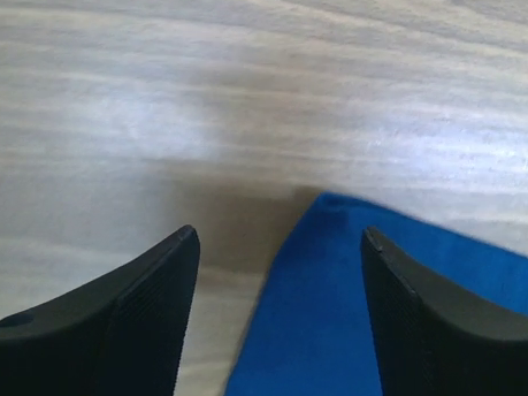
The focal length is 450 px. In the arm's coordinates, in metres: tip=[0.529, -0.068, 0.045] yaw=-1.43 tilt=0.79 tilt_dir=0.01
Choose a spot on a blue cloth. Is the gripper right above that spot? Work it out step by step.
Blue cloth: pixel (305, 383)
Going straight down, the gripper lands at: (271, 222)
Error right in the image ≈ 0.013 m
Error up in the image ≈ -0.067 m
Image right, in the arm's axes = (cos(yaw), sin(yaw)) = (cos(-1.43), sin(-1.43)) = (0.140, -0.990)
Image up, in the arm's axes = (-sin(yaw), cos(yaw)) = (0.990, 0.140)
Move = error right * image right + error up * image up = 0.013 * (0.140, -0.990) + (-0.067) * (0.990, 0.140) = (-0.065, -0.022) m
New position = tip + move = (0.529, -0.068) + (-0.065, -0.022) = (0.464, -0.090) m
Distance to move = sqrt((-0.065)^2 + (-0.022)^2) = 0.069 m
Lined up (within 0.02 m)? 0.069 >= 0.02, so no
